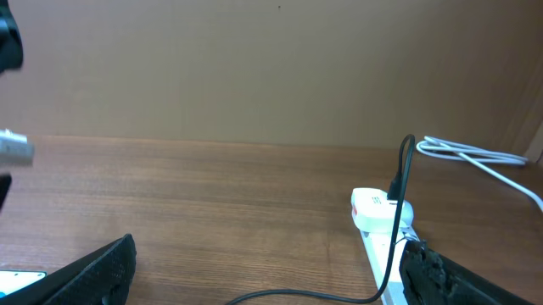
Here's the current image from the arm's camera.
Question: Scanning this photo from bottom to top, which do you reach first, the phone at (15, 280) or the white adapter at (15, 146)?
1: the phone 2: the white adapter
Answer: 1

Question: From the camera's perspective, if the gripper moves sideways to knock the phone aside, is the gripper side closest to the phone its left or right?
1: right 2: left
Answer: 2

